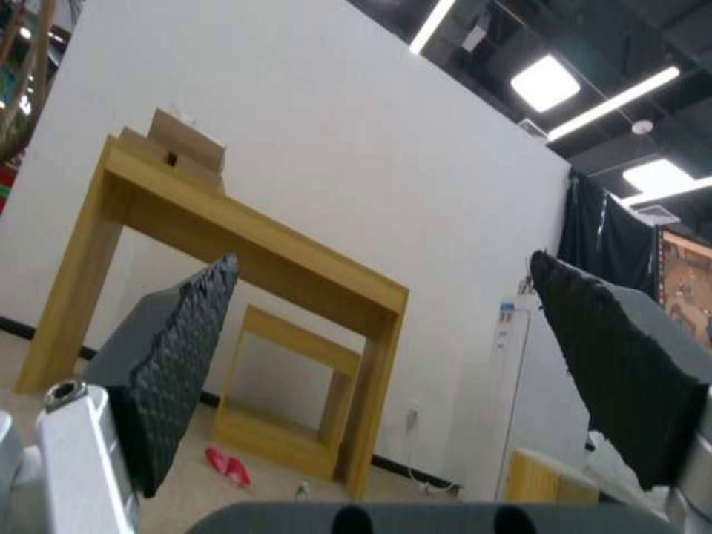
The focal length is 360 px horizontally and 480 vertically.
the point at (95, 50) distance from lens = 1.93 meters
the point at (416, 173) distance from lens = 2.48 meters
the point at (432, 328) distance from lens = 2.46 meters
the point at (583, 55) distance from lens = 4.48 meters
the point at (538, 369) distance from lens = 1.99 meters
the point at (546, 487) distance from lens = 1.54 meters
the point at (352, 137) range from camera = 2.35 meters
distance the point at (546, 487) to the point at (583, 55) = 4.48 meters
